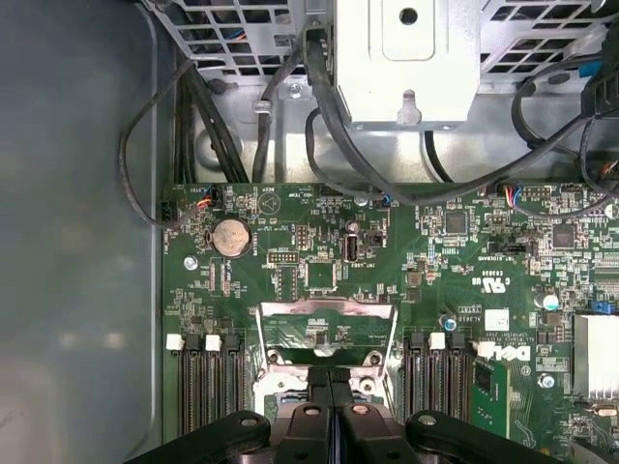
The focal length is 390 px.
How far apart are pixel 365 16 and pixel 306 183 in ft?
0.316

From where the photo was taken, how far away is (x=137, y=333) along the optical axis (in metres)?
0.192

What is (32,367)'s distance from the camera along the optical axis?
121mm

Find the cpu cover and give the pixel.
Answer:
(327, 308)

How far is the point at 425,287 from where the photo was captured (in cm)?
20.9

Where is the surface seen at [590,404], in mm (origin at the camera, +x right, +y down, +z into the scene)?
(152, 90, 203)

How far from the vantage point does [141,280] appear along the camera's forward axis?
197 mm

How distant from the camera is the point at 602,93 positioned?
15.3 cm

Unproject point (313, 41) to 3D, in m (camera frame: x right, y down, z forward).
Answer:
(0.003, -0.078, 0.153)

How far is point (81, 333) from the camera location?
14.7 cm

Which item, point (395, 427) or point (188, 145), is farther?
point (188, 145)

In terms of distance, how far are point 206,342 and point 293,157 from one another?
0.114 meters

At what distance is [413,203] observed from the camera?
0.638 feet

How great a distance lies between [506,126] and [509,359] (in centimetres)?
13.2

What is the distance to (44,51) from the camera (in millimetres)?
125

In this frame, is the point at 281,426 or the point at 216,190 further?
the point at 216,190

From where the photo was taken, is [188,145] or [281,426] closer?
[281,426]

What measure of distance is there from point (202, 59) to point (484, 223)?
0.173m
